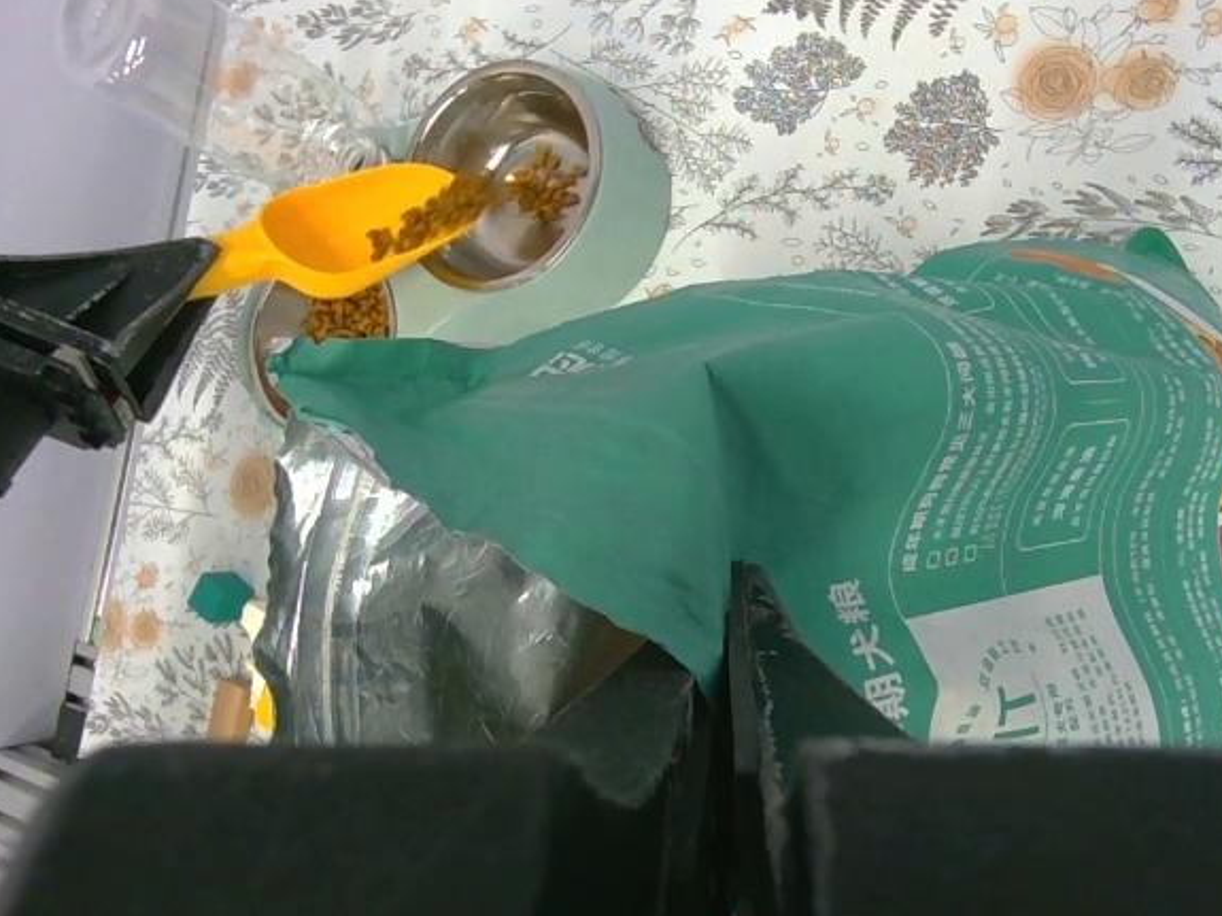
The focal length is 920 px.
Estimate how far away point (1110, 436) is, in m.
0.191
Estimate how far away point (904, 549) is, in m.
0.166
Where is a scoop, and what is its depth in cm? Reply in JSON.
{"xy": [319, 236], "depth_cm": 47.2}
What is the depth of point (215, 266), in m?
0.443
